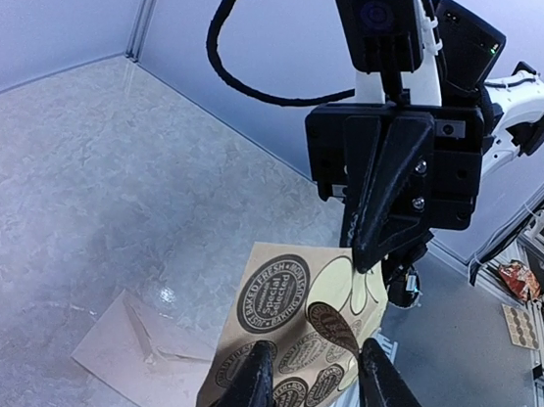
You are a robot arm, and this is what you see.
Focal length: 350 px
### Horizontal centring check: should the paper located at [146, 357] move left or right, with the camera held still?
Right

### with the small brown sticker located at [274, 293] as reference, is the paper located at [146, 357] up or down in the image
Down

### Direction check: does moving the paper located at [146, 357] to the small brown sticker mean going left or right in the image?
Right

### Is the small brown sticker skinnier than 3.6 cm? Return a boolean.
True

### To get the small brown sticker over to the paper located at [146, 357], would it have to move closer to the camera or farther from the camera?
Farther

